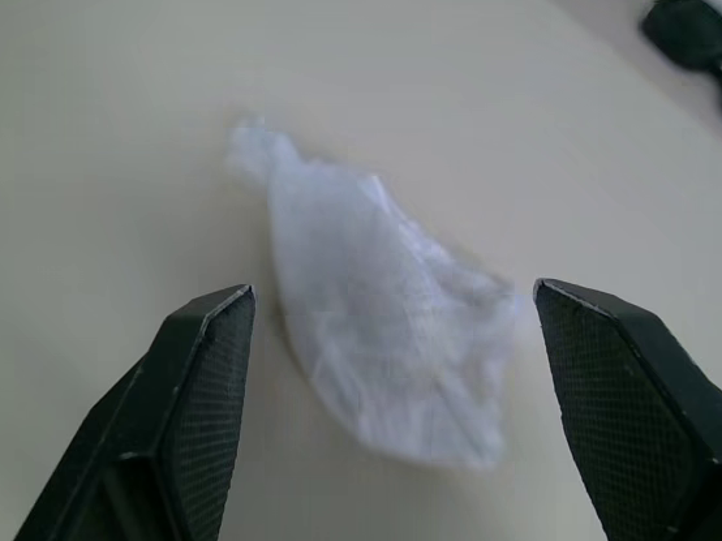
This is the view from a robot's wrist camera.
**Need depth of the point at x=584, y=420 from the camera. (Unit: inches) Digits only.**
3.2

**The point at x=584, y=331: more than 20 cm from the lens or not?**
No.

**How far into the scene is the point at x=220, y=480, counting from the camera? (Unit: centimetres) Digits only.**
7.5

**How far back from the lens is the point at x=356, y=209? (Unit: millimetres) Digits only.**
146

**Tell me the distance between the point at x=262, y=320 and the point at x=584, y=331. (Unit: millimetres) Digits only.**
77

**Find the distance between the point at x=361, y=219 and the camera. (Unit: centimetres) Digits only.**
14.5

